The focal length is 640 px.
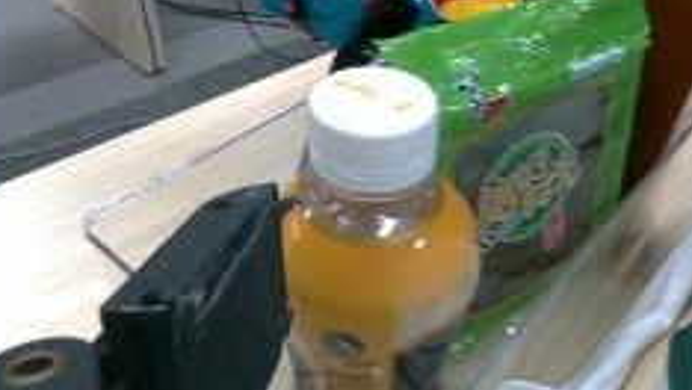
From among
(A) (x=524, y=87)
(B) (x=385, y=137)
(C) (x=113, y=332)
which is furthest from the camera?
(A) (x=524, y=87)

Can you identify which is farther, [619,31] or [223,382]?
[619,31]

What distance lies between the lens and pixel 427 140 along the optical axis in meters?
0.145

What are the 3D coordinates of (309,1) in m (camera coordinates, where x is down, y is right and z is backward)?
(-0.069, -0.012, -0.232)

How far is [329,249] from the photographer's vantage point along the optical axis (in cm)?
15.7

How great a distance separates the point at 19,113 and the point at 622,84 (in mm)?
1624

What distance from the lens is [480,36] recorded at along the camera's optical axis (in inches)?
8.56

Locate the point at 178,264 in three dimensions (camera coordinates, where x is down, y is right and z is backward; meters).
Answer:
(0.008, -0.019, -0.077)

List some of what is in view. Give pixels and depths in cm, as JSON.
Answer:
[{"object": "bottle", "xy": [374, 267], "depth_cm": 15.6}]

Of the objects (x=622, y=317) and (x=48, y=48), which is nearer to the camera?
(x=622, y=317)

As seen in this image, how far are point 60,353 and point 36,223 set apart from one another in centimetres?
33.0

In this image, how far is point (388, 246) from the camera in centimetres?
15.6

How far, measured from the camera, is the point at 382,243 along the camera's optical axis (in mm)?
155

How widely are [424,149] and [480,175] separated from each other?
0.303 feet

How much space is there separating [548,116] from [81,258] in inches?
9.74

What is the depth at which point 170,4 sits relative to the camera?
2.070m

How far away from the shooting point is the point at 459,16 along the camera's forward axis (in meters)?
0.229

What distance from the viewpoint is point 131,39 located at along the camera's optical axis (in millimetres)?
1722
